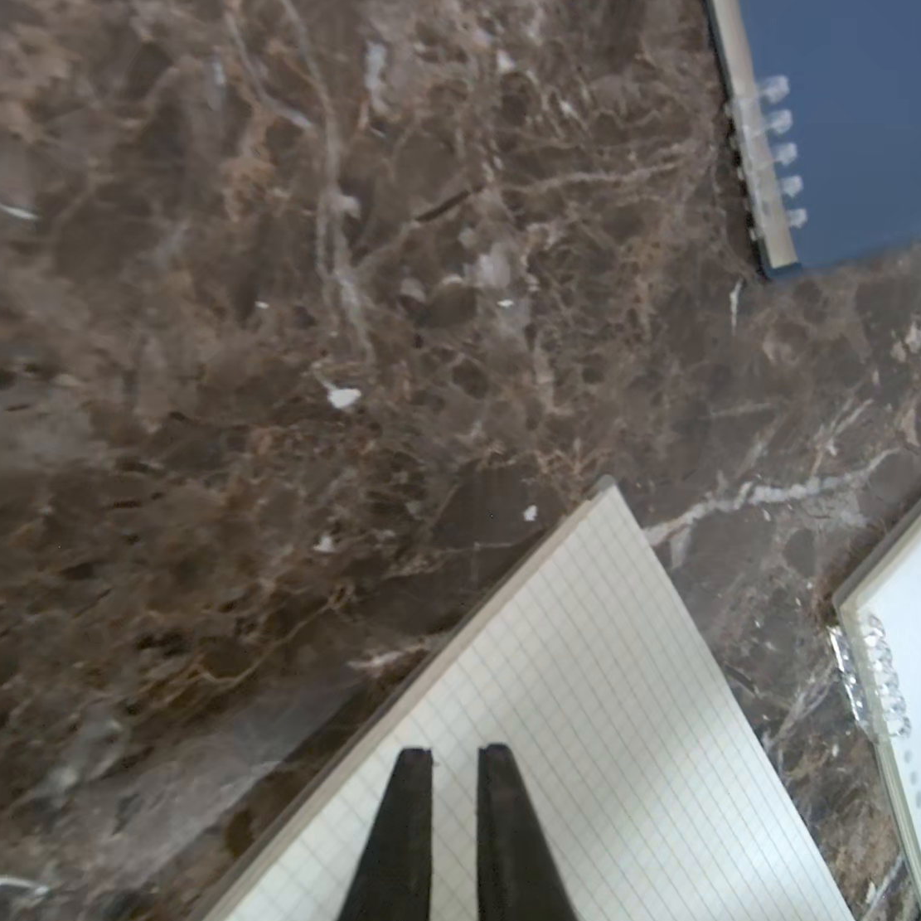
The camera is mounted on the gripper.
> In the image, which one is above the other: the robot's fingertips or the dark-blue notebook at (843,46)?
the dark-blue notebook at (843,46)
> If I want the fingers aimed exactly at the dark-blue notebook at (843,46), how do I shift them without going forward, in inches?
right by 5.4 inches, then up by 4.8 inches
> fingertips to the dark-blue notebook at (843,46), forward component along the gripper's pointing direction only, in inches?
~6.9 inches
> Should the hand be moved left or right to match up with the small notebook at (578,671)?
right
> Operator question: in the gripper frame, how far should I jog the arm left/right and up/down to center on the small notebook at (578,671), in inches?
right by 1.3 inches, then down by 1.1 inches
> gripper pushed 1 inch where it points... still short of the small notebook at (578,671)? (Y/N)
Y
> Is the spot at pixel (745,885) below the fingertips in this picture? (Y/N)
Y
